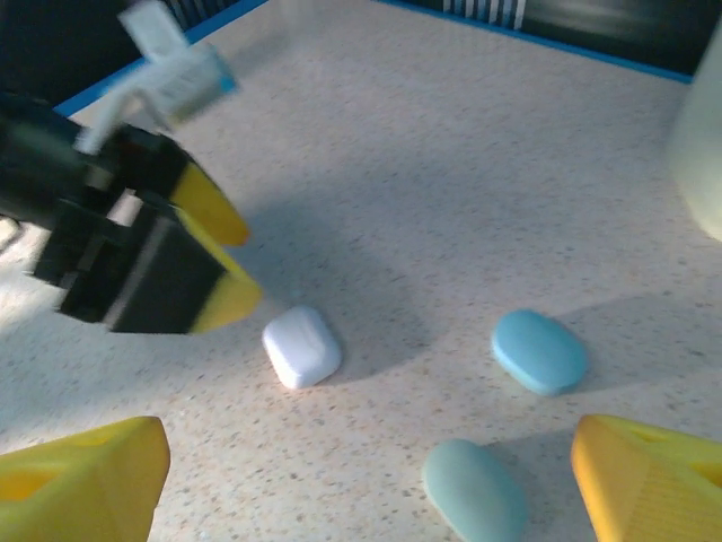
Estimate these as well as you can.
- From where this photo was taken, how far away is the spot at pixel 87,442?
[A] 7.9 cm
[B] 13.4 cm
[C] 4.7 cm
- A
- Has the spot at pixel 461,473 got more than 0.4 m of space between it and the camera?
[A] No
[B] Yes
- A
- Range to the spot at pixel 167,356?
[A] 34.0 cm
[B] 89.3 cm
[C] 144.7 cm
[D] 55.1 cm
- A
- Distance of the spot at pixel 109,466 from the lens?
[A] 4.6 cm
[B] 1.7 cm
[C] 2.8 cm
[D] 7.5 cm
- D
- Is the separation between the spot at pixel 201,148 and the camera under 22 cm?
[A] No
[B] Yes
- A
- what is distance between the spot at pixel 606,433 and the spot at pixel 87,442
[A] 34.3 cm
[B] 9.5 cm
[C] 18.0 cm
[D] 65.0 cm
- B
